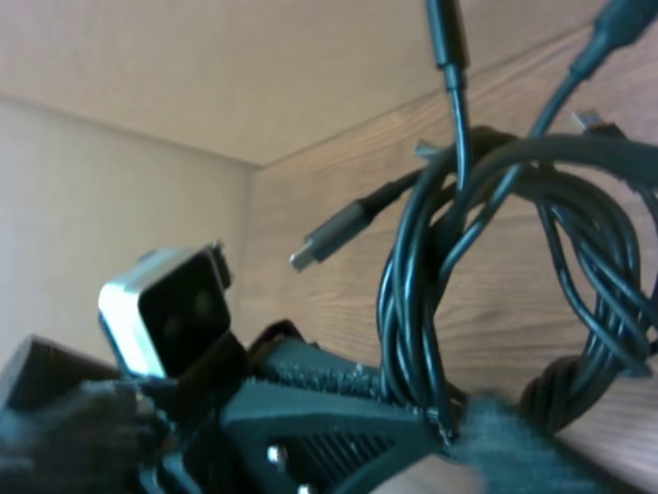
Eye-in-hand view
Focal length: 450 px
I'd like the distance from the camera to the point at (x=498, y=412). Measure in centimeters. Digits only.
8.4

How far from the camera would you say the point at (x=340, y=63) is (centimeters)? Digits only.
50.1

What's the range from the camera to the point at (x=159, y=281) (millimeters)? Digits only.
163

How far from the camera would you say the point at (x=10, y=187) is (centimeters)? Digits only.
76.1

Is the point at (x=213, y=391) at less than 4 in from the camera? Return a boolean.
False

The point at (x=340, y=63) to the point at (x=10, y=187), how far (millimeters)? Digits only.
648

